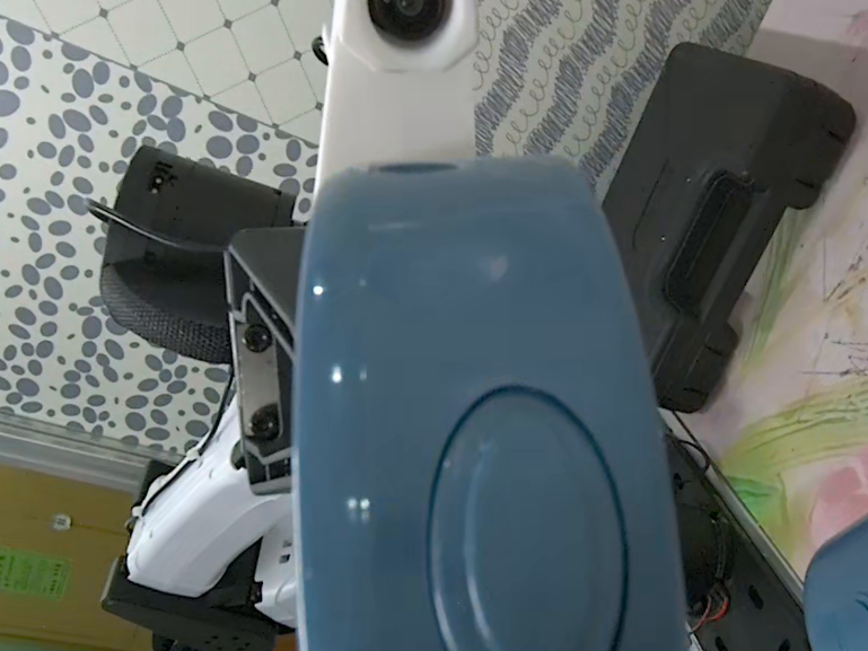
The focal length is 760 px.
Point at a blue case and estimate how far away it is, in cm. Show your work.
Location: (492, 587)
Edge pixels: (300, 601), (680, 570)
Size in the image = sqrt((680 - 300)^2 + (601 - 570)^2) = 381 px
Physical size ≈ 3.9 cm
Depth = focal length * physical size / size in the image = 760 * 3.9 / 381 = 7.8 cm
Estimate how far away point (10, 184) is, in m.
0.606
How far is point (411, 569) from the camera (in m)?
0.075
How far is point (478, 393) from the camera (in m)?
0.080
